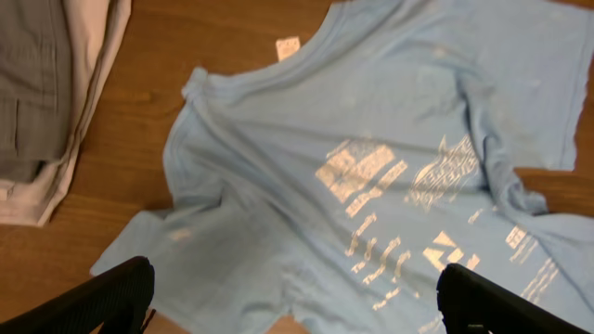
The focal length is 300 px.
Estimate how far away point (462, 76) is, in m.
0.357
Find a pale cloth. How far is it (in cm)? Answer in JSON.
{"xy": [97, 19], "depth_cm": 28.1}
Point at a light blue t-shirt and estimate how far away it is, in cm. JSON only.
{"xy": [345, 151], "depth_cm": 34.6}
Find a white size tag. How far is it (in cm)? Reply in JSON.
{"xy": [288, 44], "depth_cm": 33.6}
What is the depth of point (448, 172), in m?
0.360
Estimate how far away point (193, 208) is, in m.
0.326
